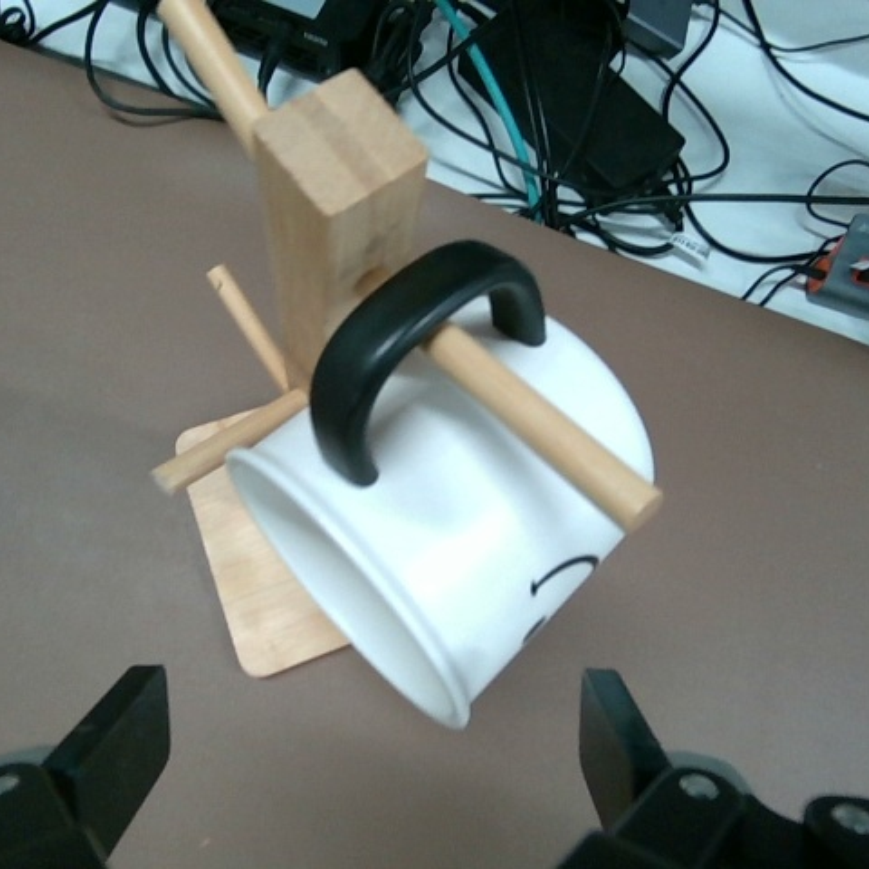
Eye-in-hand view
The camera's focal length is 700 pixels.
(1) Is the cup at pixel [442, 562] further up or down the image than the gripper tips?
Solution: Up.
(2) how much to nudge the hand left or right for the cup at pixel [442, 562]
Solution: Right by 1.6 centimeters.
